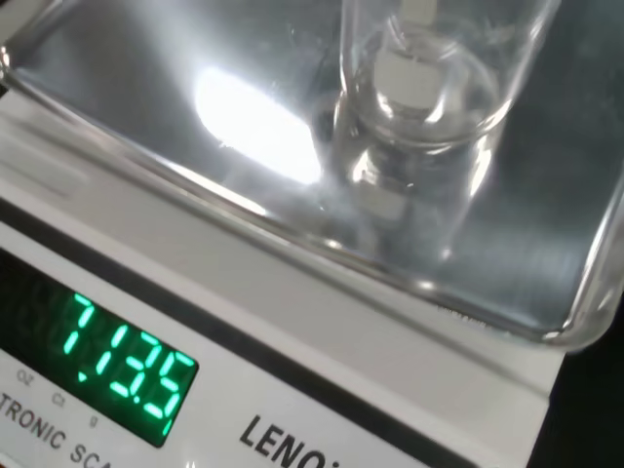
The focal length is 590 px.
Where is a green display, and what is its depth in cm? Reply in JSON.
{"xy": [107, 361], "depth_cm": 16.6}
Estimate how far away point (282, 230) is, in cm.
15.3
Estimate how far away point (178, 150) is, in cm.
16.1
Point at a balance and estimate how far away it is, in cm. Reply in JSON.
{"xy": [221, 302], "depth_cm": 16.0}
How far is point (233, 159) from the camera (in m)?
0.161
